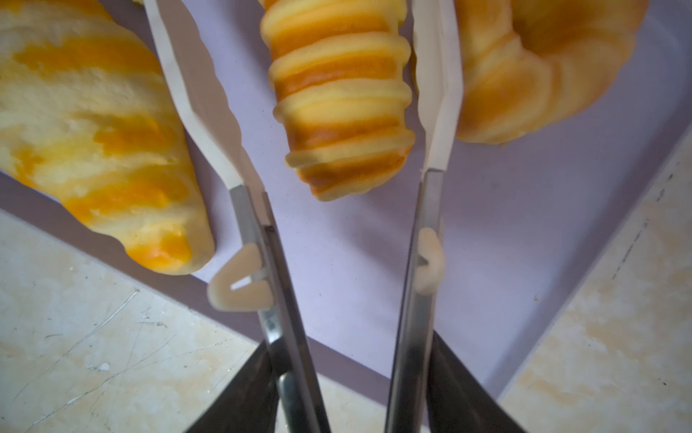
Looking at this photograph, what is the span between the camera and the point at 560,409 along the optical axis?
0.585 ft

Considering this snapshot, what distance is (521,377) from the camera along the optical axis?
0.566 feet

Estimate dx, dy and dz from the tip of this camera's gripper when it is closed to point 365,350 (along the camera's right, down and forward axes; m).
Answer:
(0.011, 0.035, 0.066)

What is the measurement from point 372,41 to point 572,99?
0.293 feet

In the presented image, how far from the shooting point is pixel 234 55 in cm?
13.1

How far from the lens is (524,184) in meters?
0.15

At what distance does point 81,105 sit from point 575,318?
29.4 cm

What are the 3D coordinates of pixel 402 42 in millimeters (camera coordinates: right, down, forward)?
(22, -65, 99)

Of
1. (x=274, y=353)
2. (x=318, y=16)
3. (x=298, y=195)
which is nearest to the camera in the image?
(x=274, y=353)

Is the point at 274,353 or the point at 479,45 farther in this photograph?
the point at 479,45

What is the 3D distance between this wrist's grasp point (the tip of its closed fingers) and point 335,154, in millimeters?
74

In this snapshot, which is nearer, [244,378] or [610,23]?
[244,378]

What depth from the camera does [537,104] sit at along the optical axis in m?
0.10

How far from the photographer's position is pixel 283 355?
70mm

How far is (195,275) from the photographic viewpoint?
0.489 feet

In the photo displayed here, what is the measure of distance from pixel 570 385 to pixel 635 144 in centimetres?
15.9

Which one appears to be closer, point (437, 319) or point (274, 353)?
point (274, 353)

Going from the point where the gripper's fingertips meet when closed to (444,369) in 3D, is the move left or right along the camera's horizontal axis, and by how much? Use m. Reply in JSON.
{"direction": "right", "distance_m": 0.028}

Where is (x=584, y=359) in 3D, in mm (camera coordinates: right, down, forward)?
(168, 98, 172)

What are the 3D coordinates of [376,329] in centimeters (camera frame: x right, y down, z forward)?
(1.8, 7.1, 15.9)

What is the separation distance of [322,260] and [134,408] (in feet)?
0.53

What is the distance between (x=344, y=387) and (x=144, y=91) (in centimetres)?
18.3

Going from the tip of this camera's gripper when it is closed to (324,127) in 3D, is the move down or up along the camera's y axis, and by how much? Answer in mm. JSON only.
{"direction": "up", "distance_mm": 84}

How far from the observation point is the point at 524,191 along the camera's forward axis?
15.0 cm

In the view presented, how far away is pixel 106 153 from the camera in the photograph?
0.335ft

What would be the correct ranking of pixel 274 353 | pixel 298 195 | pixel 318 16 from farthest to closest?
pixel 298 195 > pixel 318 16 > pixel 274 353

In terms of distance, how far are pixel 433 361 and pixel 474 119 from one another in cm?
9.8
